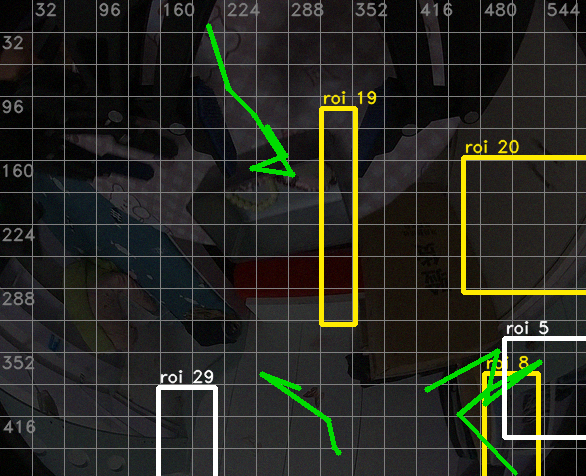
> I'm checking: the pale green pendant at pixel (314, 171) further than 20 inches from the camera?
no
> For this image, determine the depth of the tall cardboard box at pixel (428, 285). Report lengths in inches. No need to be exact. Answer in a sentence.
I'd estimate 26 inches.
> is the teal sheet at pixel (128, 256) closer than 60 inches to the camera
yes
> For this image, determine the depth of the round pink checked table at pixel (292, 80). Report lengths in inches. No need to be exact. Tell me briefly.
Approximately 7 inches.
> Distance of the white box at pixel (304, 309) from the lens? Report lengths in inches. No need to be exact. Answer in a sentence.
It's about 49 inches away.
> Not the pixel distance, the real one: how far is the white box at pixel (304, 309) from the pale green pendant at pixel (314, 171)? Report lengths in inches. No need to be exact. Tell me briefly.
45 inches or so.
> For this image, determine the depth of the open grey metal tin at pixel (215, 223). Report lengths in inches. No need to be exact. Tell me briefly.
10 inches from the camera.
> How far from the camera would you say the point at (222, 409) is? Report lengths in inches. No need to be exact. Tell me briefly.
About 42 inches.
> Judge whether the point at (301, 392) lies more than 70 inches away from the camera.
no
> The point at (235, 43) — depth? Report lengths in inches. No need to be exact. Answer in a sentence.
I'd estimate 6 inches.
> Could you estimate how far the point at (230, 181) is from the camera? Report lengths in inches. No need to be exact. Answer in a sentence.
I'd say 8 inches.
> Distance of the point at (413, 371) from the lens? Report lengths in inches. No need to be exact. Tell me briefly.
Roughly 25 inches from the viewpoint.
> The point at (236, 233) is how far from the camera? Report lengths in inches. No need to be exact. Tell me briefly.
Somewhere near 11 inches.
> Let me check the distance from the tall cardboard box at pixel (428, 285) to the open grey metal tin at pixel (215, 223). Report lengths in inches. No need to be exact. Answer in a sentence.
It comes to 29 inches.
